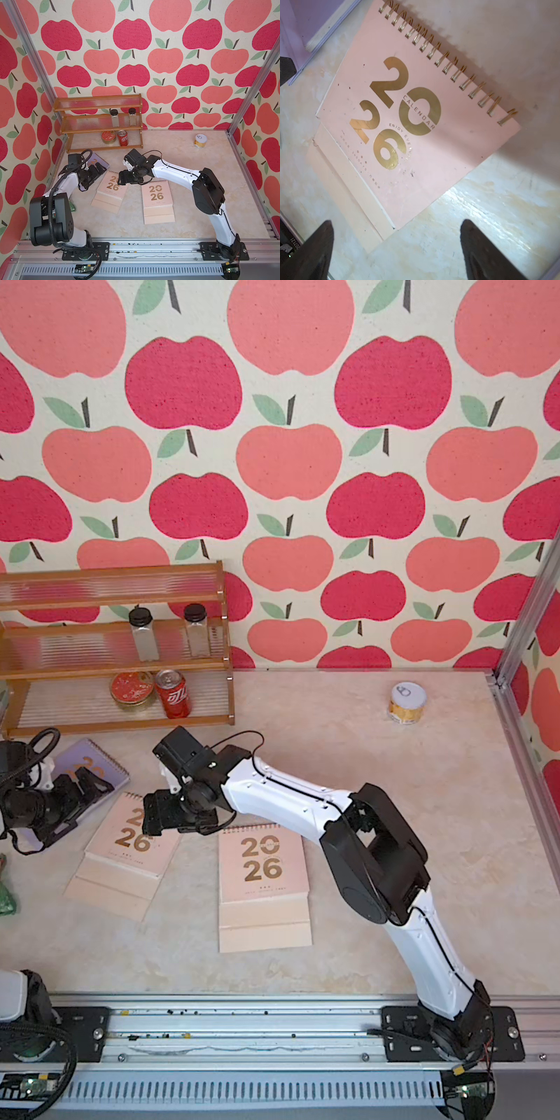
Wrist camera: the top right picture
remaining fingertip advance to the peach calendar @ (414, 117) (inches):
3.4
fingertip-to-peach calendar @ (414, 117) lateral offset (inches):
right 0.7
